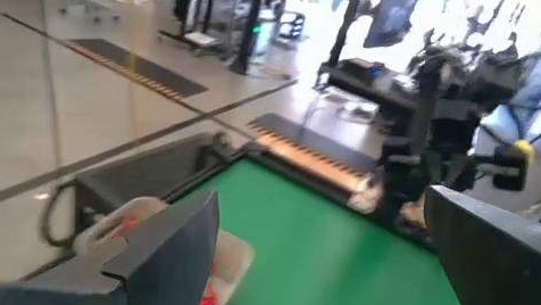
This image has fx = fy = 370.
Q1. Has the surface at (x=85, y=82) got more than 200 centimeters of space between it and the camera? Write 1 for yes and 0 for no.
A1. 1

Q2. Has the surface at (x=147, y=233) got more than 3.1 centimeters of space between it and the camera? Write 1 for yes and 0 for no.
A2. 1

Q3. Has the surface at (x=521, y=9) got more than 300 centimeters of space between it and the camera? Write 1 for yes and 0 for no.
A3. 1

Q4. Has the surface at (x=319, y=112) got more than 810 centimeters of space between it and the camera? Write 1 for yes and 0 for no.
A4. 0

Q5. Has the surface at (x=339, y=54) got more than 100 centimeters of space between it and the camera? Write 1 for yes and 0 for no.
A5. 1

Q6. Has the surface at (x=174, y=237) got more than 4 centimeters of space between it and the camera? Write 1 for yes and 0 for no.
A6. 1

